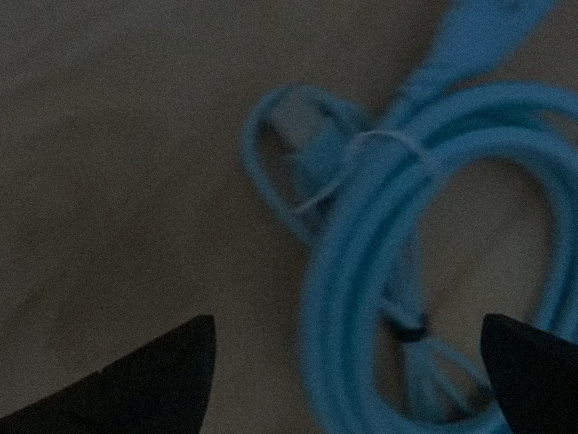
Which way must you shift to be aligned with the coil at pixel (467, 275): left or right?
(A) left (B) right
B
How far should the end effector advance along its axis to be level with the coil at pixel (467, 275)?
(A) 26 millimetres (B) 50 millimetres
B
